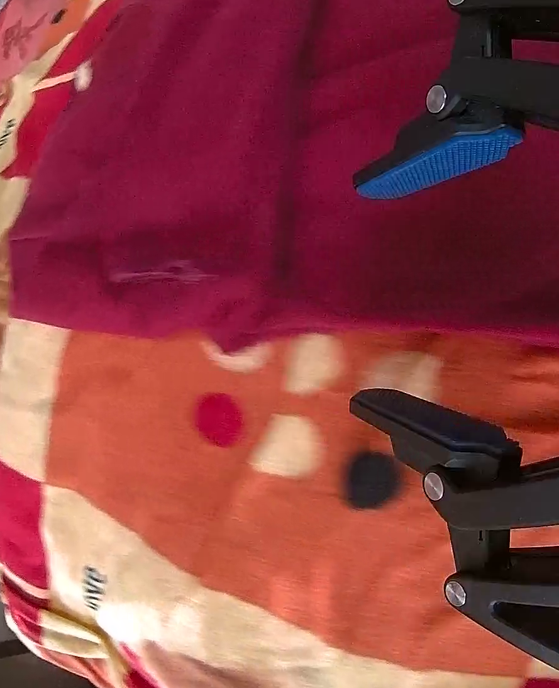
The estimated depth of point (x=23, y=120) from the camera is 33 cm.
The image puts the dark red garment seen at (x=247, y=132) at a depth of 17 cm.
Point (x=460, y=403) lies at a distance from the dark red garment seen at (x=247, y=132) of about 16 cm.
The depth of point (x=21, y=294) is 21 cm.
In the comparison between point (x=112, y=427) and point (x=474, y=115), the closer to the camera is point (x=474, y=115).
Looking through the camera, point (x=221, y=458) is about 19 cm away.
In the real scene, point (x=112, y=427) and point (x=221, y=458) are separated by 8 cm, point to point.
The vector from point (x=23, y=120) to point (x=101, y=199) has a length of 31 cm.
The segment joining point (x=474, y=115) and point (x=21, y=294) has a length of 25 cm.
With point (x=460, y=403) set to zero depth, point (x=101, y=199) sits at 6 cm.
